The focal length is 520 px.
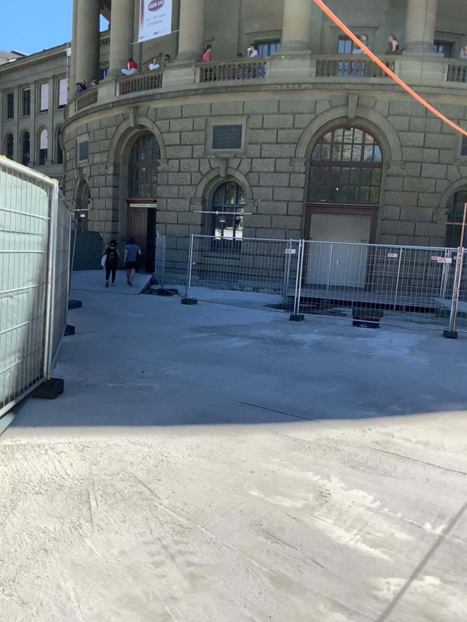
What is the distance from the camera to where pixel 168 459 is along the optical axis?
3584mm

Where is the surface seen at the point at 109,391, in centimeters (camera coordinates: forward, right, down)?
(481, -116, 76)

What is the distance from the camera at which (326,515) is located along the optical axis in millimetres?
2975

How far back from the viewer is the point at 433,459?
12.9ft

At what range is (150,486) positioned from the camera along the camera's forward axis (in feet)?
10.3

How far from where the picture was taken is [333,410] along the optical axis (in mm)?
4922

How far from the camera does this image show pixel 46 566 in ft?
7.56

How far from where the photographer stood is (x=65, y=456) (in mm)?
3471

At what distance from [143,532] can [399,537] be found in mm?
1370

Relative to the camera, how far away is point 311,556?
2561mm

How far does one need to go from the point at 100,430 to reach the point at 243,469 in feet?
4.08

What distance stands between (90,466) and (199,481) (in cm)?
72

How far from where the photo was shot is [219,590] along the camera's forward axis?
2.26 m

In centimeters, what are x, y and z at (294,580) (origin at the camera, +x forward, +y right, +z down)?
(237, 27, 124)

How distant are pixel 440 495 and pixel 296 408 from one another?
1.76 m

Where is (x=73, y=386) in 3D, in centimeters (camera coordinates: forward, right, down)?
(481, -150, 72)
